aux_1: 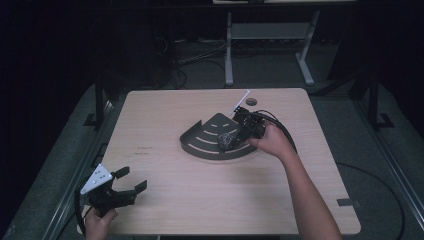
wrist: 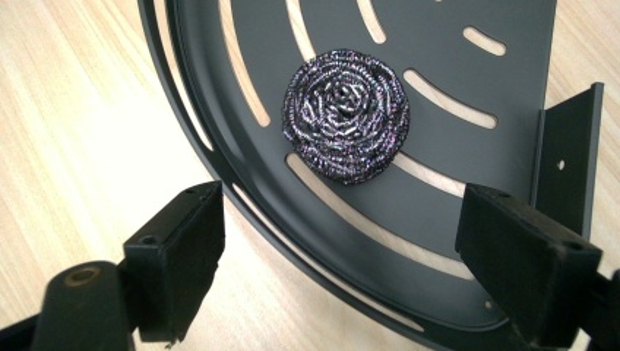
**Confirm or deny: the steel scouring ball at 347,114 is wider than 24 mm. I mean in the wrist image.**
yes

